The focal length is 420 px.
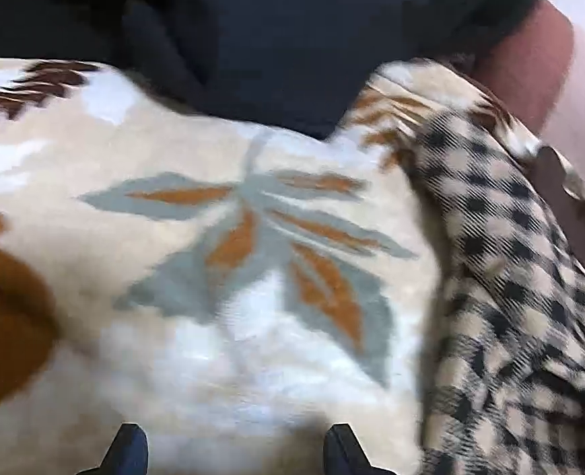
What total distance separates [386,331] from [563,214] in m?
0.281

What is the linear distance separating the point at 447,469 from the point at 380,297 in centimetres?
8.2

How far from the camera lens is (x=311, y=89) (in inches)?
10.19

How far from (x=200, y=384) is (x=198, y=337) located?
19 mm

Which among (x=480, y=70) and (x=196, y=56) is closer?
(x=196, y=56)

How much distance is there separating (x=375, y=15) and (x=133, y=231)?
0.230 m

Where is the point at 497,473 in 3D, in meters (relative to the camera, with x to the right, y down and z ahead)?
(0.092, 0.094, 0.141)

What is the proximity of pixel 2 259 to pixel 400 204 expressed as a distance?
0.706 ft

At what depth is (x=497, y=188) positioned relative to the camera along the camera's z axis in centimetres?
22.7

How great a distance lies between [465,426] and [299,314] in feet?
0.269

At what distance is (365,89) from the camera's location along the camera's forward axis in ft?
1.001

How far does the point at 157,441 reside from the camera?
0.120m

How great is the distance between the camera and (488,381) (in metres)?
0.161

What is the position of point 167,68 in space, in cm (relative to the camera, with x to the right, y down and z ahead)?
(-7.1, -10.6, 23.3)

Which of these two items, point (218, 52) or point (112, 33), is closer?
point (218, 52)

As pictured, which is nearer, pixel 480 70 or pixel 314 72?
pixel 314 72

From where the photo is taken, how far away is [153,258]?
167 mm

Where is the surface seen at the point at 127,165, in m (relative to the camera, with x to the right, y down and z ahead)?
(-0.084, -0.040, 0.203)

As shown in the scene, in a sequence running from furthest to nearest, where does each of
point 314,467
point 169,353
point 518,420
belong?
point 518,420, point 169,353, point 314,467

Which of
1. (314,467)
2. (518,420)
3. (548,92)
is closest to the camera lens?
(314,467)

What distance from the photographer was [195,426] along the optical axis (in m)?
0.126

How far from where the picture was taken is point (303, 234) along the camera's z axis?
0.195 metres

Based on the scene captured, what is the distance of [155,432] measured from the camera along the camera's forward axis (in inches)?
4.79
